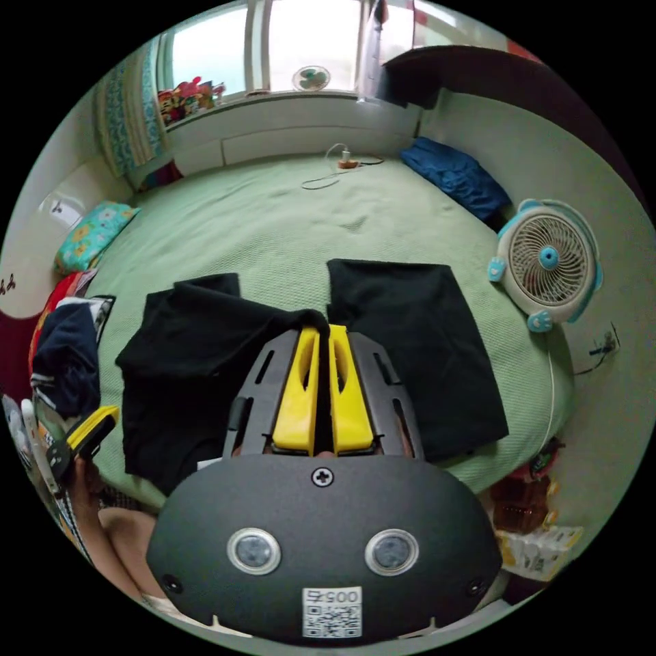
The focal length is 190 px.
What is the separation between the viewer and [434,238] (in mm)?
452

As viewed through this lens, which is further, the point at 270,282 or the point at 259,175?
the point at 259,175

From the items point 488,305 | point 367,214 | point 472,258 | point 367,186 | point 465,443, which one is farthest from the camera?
point 367,186

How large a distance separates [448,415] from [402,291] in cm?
21.8

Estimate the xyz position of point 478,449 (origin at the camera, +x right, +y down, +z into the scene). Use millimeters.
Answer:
(240, 191, 214)

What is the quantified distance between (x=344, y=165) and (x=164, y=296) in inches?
37.53

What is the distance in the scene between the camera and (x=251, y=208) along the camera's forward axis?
0.53 meters

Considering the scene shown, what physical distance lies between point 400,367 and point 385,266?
0.647ft

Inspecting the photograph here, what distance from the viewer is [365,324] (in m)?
0.28

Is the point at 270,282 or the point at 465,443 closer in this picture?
the point at 465,443

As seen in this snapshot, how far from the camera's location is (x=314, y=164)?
0.78 m

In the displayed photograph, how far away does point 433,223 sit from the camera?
494 millimetres

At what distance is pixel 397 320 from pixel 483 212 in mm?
765

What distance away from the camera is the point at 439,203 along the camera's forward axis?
58.1 centimetres

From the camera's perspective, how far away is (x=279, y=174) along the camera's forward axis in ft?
2.32

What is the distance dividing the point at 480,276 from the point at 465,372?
0.29m

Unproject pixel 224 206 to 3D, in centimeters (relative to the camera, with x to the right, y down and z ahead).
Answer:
(-39.3, -46.2, 55.5)

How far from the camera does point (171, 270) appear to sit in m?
0.38

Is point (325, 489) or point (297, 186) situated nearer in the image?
point (325, 489)

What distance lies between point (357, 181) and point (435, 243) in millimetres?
467

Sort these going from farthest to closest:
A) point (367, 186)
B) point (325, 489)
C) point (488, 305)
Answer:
point (367, 186) → point (488, 305) → point (325, 489)

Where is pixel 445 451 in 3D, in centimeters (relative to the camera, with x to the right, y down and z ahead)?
(16.3, 17.1, 20.8)

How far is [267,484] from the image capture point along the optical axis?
42 millimetres
